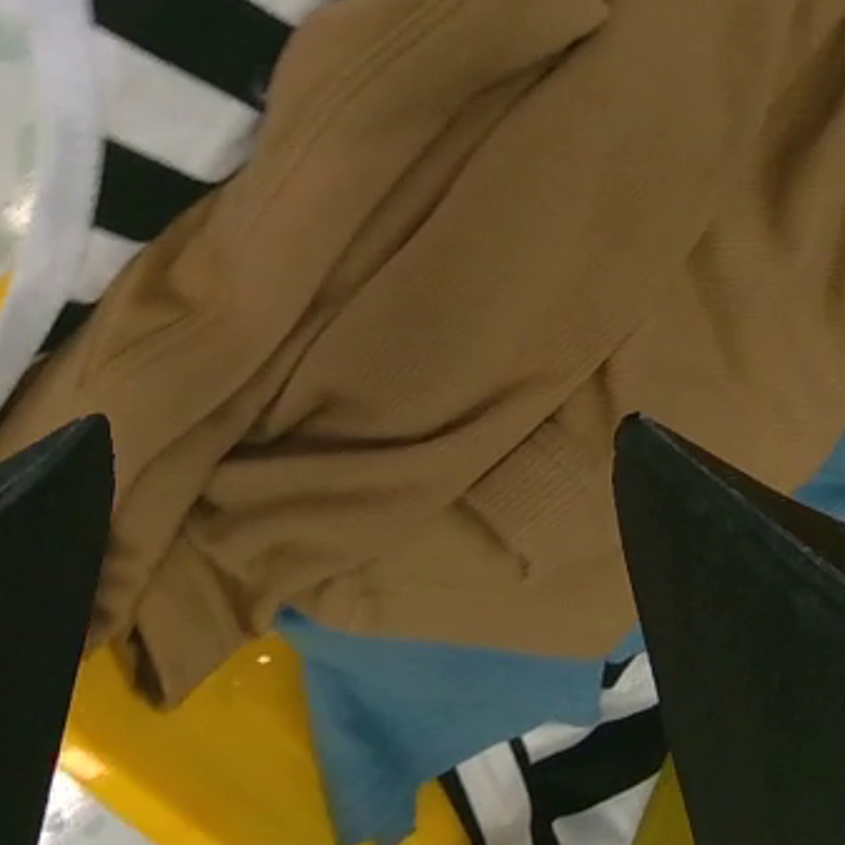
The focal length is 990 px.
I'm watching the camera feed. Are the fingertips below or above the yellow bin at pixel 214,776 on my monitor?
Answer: above
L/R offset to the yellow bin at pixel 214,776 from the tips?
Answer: 4.0 cm left
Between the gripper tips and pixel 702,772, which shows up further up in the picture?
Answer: the gripper tips
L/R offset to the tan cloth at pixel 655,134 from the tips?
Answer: 5.7 cm right
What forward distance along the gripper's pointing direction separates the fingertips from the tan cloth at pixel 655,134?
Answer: 7.2 cm
